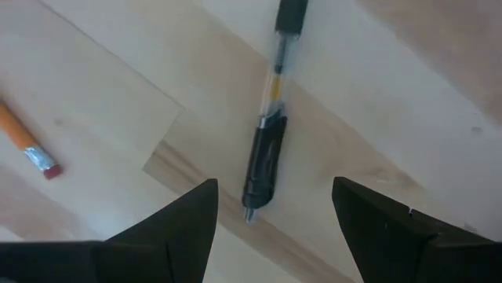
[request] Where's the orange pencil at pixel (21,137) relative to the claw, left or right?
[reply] left
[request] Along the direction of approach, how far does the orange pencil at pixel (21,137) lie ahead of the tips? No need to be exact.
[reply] approximately 0.03 metres
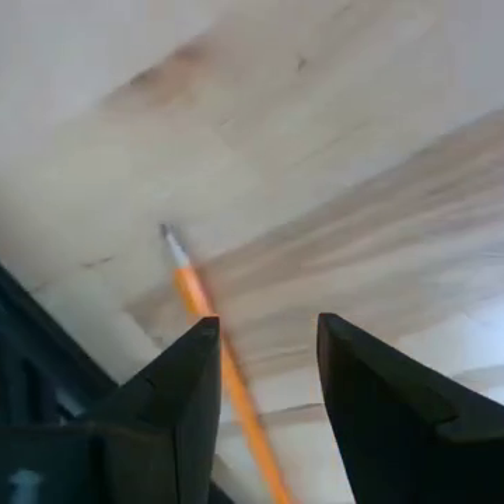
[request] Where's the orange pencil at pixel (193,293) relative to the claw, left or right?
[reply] left
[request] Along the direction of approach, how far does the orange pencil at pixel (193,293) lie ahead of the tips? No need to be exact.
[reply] approximately 0.04 metres
